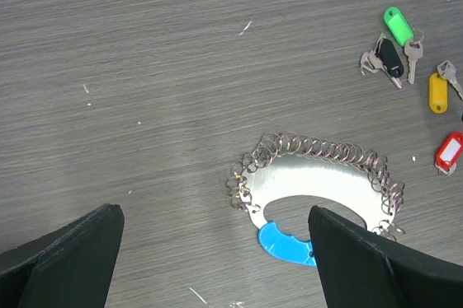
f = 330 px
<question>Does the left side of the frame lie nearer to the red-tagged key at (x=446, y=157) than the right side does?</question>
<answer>no</answer>
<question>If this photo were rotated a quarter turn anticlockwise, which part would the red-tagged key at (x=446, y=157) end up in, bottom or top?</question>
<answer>top</answer>
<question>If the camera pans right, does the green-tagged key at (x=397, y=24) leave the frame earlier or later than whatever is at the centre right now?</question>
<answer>later</answer>
